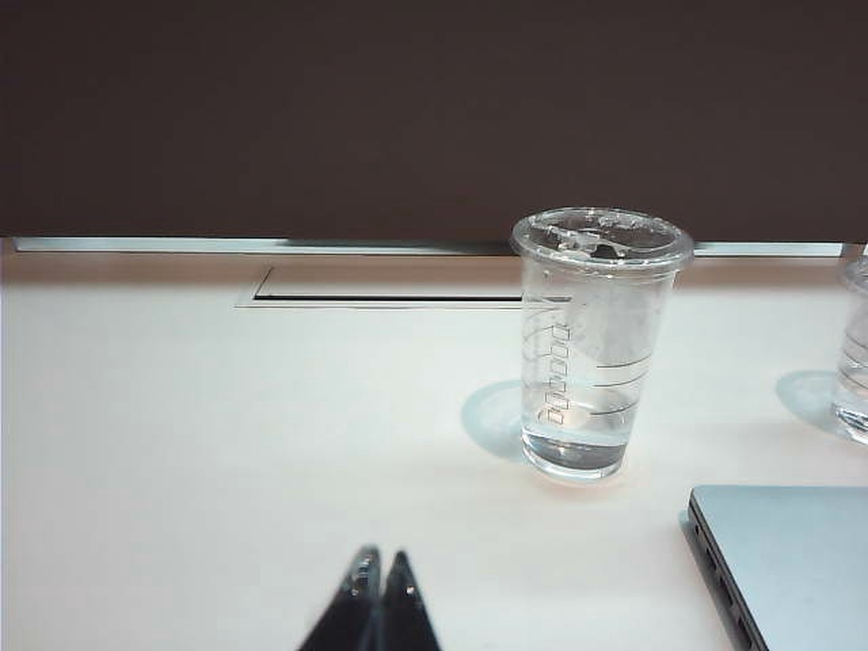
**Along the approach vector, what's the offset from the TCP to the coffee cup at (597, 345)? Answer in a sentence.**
For the fingertips to be even with the coffee cup at (597, 345), the arm must advance 22 cm.

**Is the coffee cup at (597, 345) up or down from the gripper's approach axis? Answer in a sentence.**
To aim directly at the coffee cup at (597, 345), the end effector must shift, in its own frame, down.

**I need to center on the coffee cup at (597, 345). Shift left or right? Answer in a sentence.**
The coffee cup at (597, 345) lies to the gripper's right.

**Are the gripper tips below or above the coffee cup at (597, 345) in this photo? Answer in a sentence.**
In the photo, the gripper tips are below the coffee cup at (597, 345).

